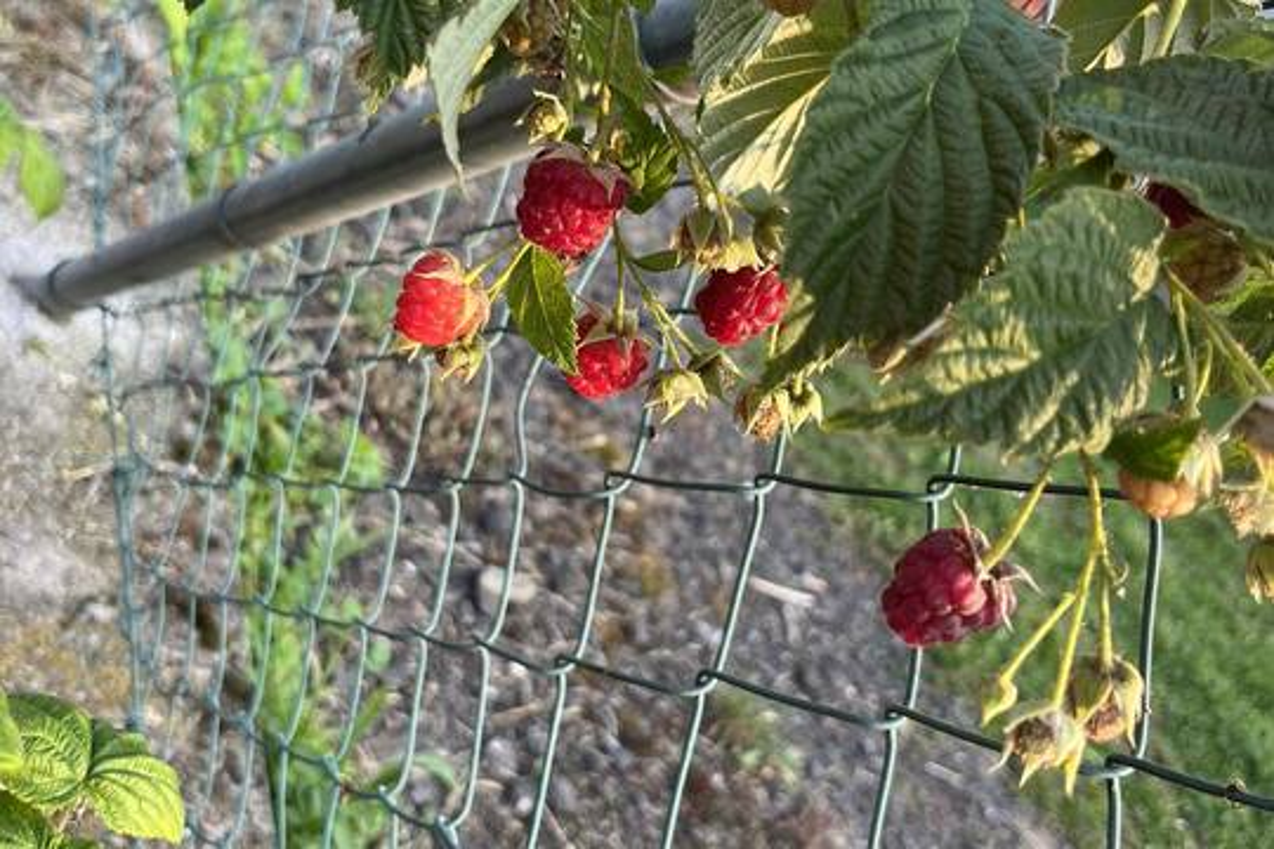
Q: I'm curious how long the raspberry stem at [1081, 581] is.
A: roughly 0.040 m
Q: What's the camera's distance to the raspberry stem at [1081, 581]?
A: roughly 0.385 m
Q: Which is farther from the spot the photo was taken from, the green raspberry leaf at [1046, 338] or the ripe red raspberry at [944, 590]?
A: the ripe red raspberry
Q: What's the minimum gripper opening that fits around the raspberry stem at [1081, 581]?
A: roughly 0.002 m
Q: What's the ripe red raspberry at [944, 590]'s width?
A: roughly 0.018 m
